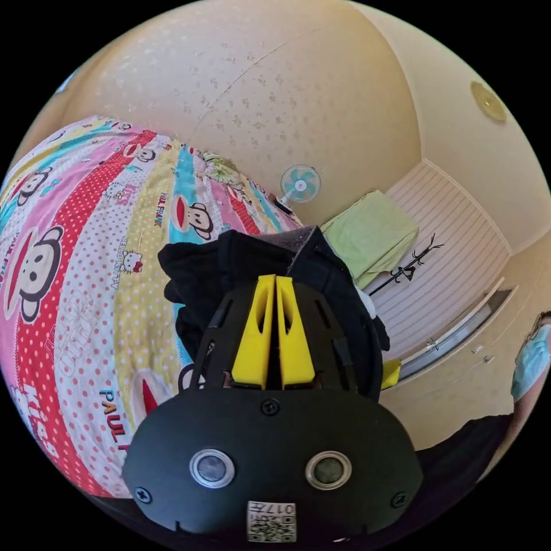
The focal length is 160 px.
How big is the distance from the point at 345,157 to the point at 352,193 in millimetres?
554

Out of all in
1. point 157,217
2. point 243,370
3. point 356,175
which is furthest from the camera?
point 356,175

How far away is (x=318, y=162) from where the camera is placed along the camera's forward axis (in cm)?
132.0

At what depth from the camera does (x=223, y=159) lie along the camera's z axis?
0.892 meters

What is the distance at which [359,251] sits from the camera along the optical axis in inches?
74.89

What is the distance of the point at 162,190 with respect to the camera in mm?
413

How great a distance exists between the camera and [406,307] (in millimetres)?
1714

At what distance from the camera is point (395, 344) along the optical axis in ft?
5.644

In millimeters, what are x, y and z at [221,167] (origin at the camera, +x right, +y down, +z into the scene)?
(-371, -735, 850)

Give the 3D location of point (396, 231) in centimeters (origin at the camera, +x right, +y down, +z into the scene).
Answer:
(147.2, -63.0, 166.5)

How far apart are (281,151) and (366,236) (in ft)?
4.704

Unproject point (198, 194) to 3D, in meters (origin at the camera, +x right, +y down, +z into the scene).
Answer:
(-0.337, -0.363, 0.571)

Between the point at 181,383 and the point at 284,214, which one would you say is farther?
the point at 284,214

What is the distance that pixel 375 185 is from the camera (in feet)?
5.780

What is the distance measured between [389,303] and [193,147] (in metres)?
2.666

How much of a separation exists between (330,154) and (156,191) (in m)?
1.592

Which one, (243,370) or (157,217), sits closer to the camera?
(243,370)

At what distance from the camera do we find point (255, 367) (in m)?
0.064

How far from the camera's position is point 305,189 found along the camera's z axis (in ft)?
4.046

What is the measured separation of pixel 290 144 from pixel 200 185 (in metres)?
0.971

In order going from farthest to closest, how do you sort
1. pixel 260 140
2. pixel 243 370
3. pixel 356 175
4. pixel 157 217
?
pixel 356 175
pixel 260 140
pixel 157 217
pixel 243 370

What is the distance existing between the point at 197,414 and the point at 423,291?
244.6cm

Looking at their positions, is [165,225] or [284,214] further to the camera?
[284,214]
